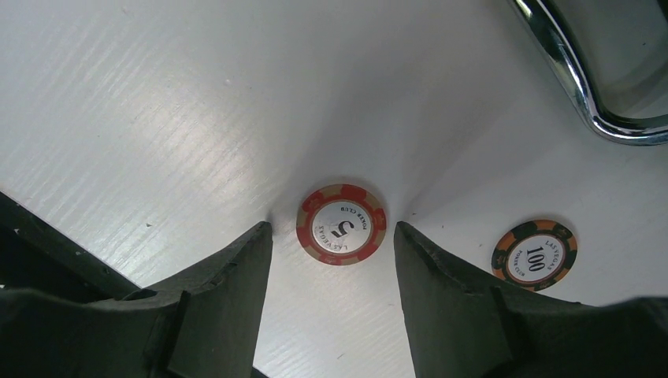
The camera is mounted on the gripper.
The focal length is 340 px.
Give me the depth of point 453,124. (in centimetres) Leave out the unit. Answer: 13.8
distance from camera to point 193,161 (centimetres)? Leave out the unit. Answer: 14.0
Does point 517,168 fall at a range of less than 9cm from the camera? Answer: no
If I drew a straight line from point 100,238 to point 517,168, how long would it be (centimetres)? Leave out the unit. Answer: 18.8
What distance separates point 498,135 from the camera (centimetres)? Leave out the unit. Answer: 14.0
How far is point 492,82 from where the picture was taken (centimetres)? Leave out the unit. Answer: 13.2
